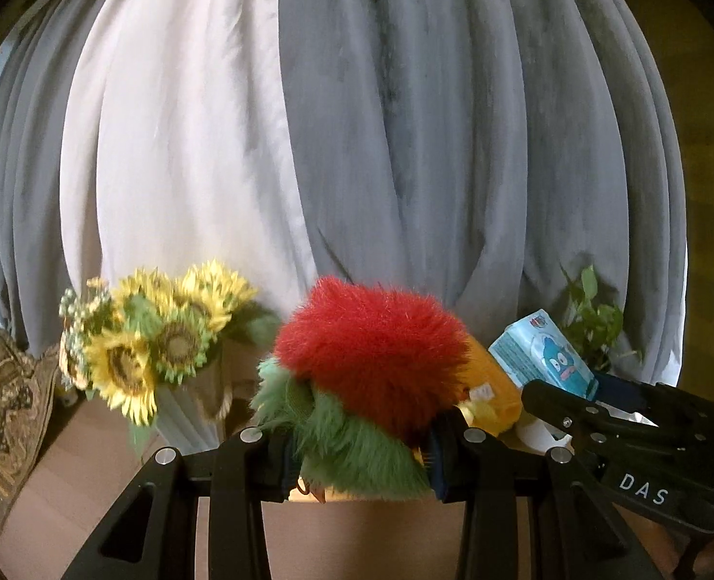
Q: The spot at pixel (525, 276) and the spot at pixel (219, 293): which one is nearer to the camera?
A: The spot at pixel (219, 293)
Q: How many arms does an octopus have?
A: An octopus has eight arms.
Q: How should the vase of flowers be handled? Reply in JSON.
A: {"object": "vase of flowers", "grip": "hold the vase body, not the blooms", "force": "gentle", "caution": "keep it upright so it doesn't tip"}
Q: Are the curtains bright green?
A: No, the curtains are grey and whitish.
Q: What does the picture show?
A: A black gripper is around a fluffy red and green object, with sunflowers, a blue packet, a leafy plant and grey and white curtains behind it.
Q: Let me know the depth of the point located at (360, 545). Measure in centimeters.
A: Around 23.3 cm
